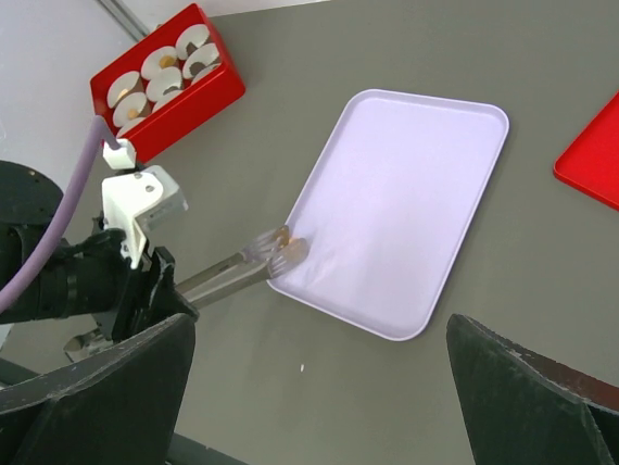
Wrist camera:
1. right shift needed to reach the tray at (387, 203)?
yes
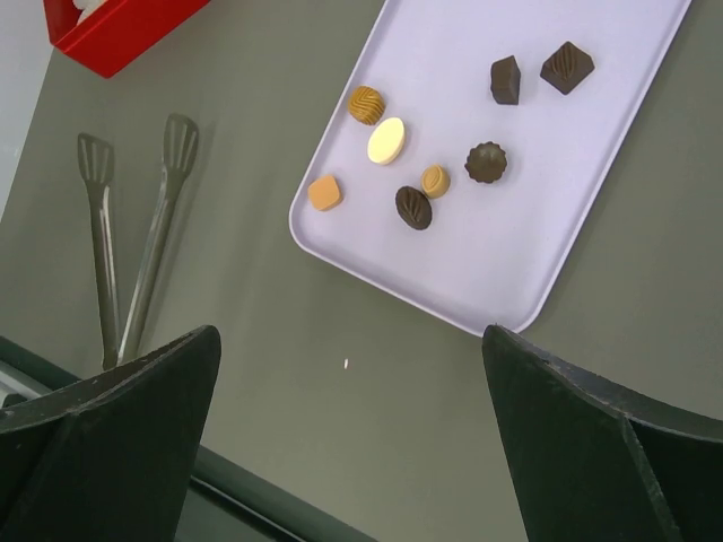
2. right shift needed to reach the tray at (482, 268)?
yes
